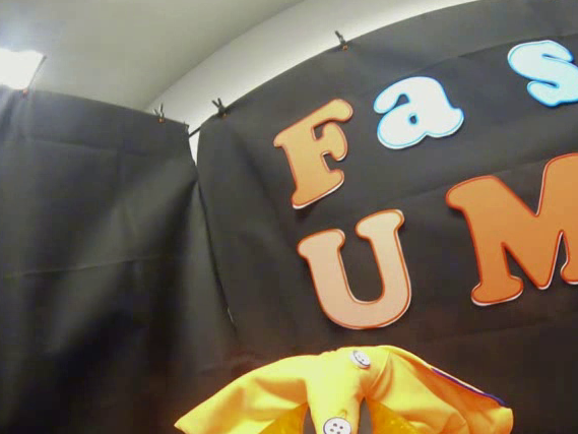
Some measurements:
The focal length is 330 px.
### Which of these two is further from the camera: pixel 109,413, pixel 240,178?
Pixel 240,178 is further.

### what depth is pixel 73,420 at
Estimated at 65.7 centimeters.

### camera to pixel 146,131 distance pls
The camera is 142.1 centimeters from pixel 146,131.

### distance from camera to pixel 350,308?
88.2 centimeters from the camera.

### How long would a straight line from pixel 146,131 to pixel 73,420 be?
About 134.8 centimeters, straight-line.

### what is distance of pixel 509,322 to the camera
Close to 60.2 centimeters.

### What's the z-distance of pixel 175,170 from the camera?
About 146.9 centimeters from the camera.

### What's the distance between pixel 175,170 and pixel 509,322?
144.0 centimeters or so.

